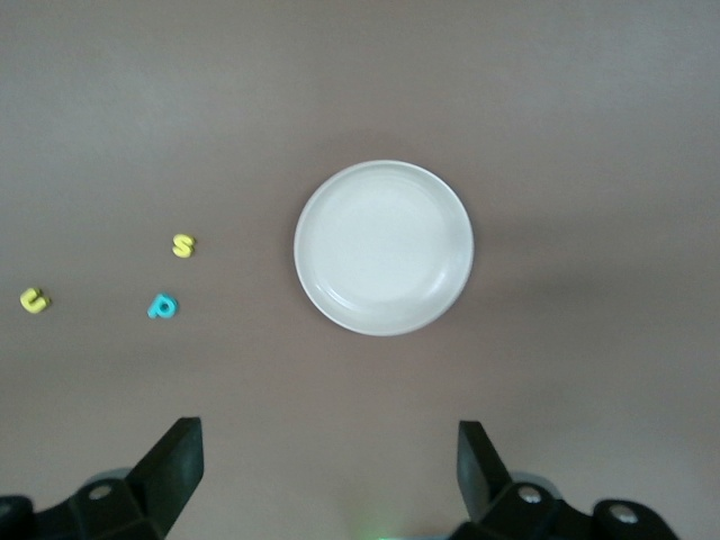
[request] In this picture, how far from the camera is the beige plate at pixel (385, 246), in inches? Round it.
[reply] 20 inches.
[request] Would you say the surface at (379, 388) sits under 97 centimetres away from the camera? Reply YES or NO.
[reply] YES.
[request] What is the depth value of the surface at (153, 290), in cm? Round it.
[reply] 51 centimetres.
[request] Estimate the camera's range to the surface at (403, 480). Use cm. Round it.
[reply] 59 centimetres.
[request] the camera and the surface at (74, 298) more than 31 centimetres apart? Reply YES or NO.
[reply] YES.
